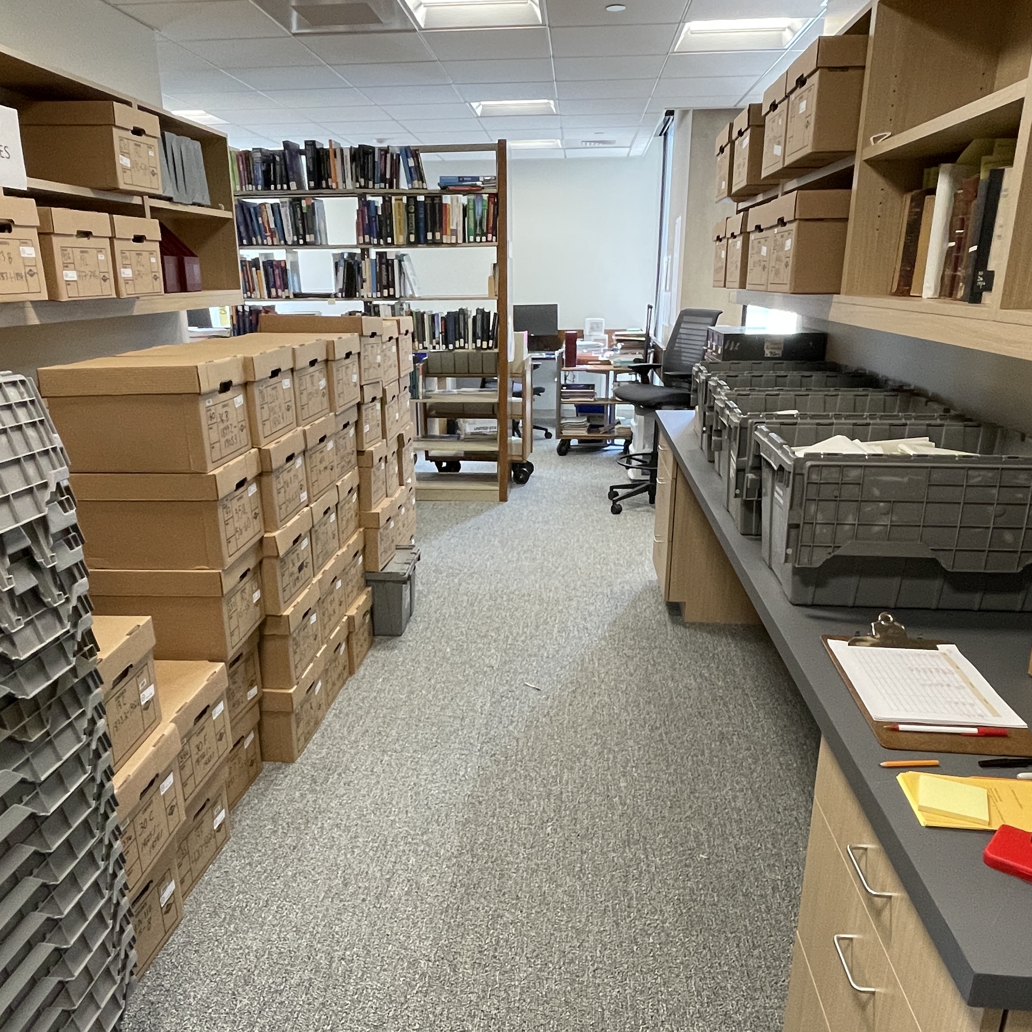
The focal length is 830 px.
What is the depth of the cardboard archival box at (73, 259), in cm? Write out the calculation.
Opposite edges: (76, 209), (76, 299)
Physical span ≈ 28.8 cm
Apparent span = 299 − 209 = 90 px
Depth = focal length × physical span / apparent span = 830 × 28.8 / 90 = 265.6 cm
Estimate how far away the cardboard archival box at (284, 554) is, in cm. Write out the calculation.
Opposite edges: (310, 507), (266, 614)
Physical span ≈ 35.0 cm
Apparent span = √((310 − 266)² + (614 − 507)²) = 116 px
Depth = focal length × physical span / apparent span = 830 × 35.0 / 116 = 250.4 cm
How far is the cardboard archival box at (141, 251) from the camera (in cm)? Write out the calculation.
Opposite edges: (135, 217), (140, 295)
Physical span ≈ 29.1 cm
Apparent span = √((140 − 135)² + (295 − 217)²) = 78 px
Depth = focal length × physical span / apparent span = 830 × 29.1 / 78 = 309.7 cm
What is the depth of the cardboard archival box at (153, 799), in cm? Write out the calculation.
Opposite edges: (166, 720), (131, 901)
Physical span ≈ 38.8 cm
Apparent span = √((166 − 131)² + (901 − 720)²) = 184 px
Depth = focal length × physical span / apparent span = 830 × 38.8 / 184 = 175.0 cm
